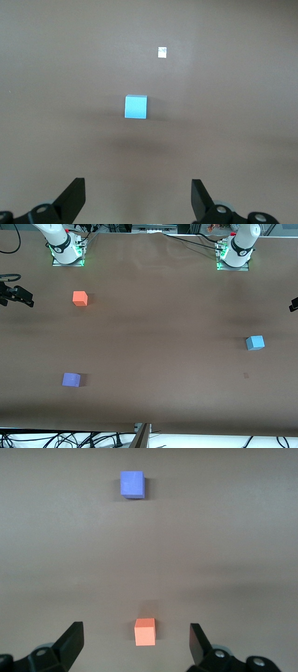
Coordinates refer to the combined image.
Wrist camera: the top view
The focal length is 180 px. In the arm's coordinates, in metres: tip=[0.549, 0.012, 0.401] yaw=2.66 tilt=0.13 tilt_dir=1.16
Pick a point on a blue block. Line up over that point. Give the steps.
Blue block: pixel (136, 106)
Where the gripper would land: (145, 108)
Error right in the image ~ -0.028 m
Error up in the image ~ 0.004 m
Image right, in the arm's axes = (cos(yaw), sin(yaw)) = (cos(2.66), sin(2.66)) = (-0.886, 0.463)
Image up, in the arm's axes = (-sin(yaw), cos(yaw)) = (-0.463, -0.886)
Move = error right * image right + error up * image up = -0.028 * (-0.886, 0.463) + 0.004 * (-0.463, -0.886) = (0.023, -0.017) m
Goal = tip + move = (0.549, 0.012) + (0.023, -0.017) = (0.572, -0.005) m
Distance to move = sqrt(0.023**2 + (-0.017)**2) = 0.029 m
Lined up already (within 0.02 m)? 0.029 >= 0.02, so no
